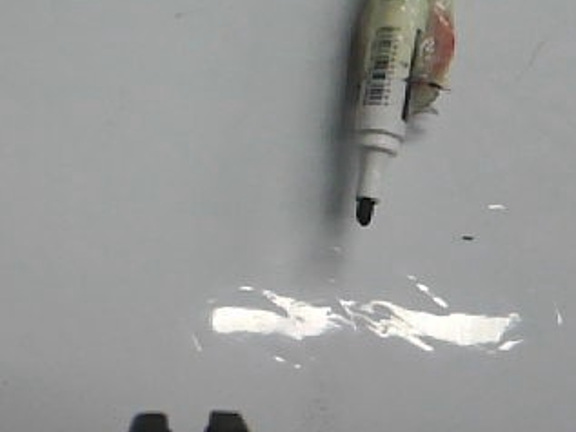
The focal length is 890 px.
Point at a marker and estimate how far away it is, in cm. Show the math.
Pixel: (400, 0)
Edge pixels: (365, 15), (424, 28)
Span in pixels = sqrt((424 - 365)^2 + (28 - 15)^2) = 60 px
True span: about 1.8 cm
Depth = focal length * true span / span in pixels = 890 * 1.8 / 60 = 26.7 cm
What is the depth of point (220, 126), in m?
0.277
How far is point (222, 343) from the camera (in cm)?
27.2
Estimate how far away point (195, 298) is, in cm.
27.2
